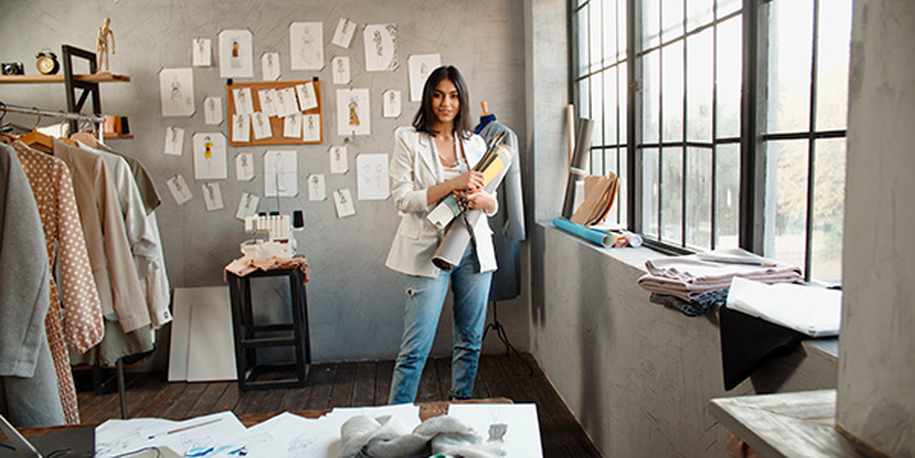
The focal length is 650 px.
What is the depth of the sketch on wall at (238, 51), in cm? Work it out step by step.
Endpoints: (235, 29), (235, 78)
Actual span ~ 30.6 cm
Span in the image = 78 - 29 = 49 px
Distance = focal length * actual span / span in the image = 650 * 30.6 / 49 = 405.9 cm
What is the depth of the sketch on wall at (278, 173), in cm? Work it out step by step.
Endpoints: (281, 150), (281, 197)
Actual span ~ 30.2 cm
Span in the image = 197 - 150 = 47 px
Distance = focal length * actual span / span in the image = 650 * 30.2 / 47 = 417.7 cm
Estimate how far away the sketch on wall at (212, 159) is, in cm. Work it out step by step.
Endpoints: (209, 132), (209, 180)
Actual span ~ 30.3 cm
Span in the image = 180 - 132 = 48 px
Distance = focal length * actual span / span in the image = 650 * 30.3 / 48 = 410.3 cm
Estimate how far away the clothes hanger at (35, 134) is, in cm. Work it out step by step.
Endpoints: (36, 108), (36, 149)
Actual span ~ 16.1 cm
Span in the image = 149 - 108 = 41 px
Distance = focal length * actual span / span in the image = 650 * 16.1 / 41 = 255.2 cm
